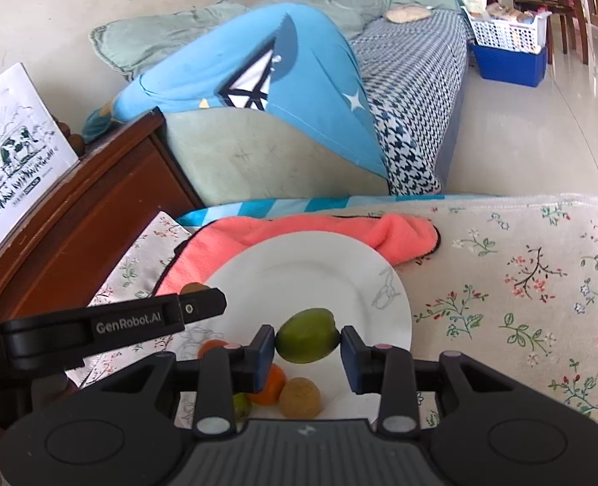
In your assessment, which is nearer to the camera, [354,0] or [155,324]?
[155,324]

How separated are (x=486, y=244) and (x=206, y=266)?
0.272 m

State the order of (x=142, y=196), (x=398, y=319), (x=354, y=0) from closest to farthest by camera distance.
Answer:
(x=398, y=319), (x=142, y=196), (x=354, y=0)

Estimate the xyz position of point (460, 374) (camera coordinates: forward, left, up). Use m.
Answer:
(0.070, -0.043, -0.034)

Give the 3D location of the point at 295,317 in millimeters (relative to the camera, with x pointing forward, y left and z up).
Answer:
(138, 2, -33)

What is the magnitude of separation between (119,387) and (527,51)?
1682mm

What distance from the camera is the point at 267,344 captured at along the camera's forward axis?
0.117 meters

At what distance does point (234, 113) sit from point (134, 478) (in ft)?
1.249

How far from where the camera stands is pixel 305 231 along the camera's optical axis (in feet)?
0.958

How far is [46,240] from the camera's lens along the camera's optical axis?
30.2cm

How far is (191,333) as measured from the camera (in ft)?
0.869

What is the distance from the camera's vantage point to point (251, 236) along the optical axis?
32.9cm

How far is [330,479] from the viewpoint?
0.041m

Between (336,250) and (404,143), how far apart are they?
0.738 feet

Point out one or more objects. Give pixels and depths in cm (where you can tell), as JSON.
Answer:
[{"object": "flowered cushion", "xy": [522, 296], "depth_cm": 19.1}, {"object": "wooden cabinet", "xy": [98, 211], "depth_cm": 36.7}, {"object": "white carton", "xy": [11, 152]}, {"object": "green fruit", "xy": [307, 340], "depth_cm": 13.0}, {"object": "white plate", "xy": [389, 289], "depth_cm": 22.0}]

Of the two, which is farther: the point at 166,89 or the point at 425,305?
the point at 166,89

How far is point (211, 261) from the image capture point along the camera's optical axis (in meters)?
0.323

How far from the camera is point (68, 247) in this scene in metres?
0.331
